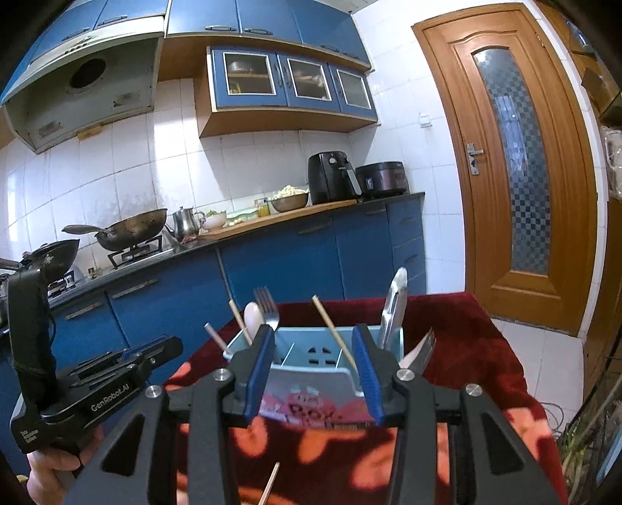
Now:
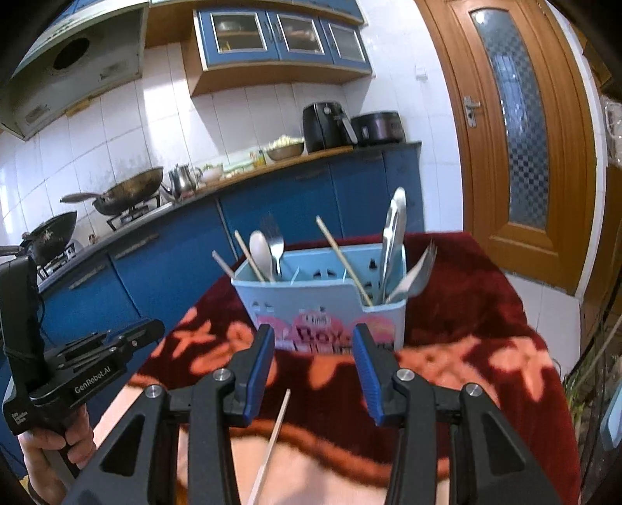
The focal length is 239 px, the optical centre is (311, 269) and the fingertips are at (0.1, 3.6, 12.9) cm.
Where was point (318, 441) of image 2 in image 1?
out of view
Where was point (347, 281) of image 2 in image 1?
[340, 369]
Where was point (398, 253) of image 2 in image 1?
[396, 336]
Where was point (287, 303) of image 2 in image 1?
[280, 382]
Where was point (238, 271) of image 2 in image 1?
[232, 343]
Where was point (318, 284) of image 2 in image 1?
[311, 370]
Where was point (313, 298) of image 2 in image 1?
[306, 381]
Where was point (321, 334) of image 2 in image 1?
[313, 411]
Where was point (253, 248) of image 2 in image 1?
[247, 319]
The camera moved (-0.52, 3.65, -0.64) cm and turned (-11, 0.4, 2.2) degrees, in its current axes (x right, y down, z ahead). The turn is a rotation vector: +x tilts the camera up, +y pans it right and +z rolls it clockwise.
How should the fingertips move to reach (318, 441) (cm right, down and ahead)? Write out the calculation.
Same point in image 1: out of view, so can't triangulate
Estimated depth ≈ 17.3 cm
Right of the camera ≈ 0.6 cm
Down from the camera ≈ 15.3 cm
From the fingertips = (right, down, depth) − fingertips = (0.6, 15.3, 17.3) − (0.1, 3.6, 12.9) = (0.5, 11.7, 4.4) cm
Is that point where the fingertips would close? no
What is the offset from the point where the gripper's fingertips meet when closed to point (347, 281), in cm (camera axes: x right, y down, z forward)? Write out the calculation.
Same point in image 1: (340, 369)
Lens distortion: too large to triangulate
Estimated depth ≈ 21.3 cm
Right of the camera = (x − centre x) × depth ÷ focal length = (347 − 311) × 21.3 ÷ 239 = 3.2 cm
Down from the camera = (y − centre y) × depth ÷ focal length = (281 − 269) × 21.3 ÷ 239 = 1.1 cm
From the fingertips = (right, down, depth) − fingertips = (3.2, 1.1, 21.3) − (0.1, 3.6, 12.9) = (3.1, -2.5, 8.4) cm
Is that point where the fingertips would close? no
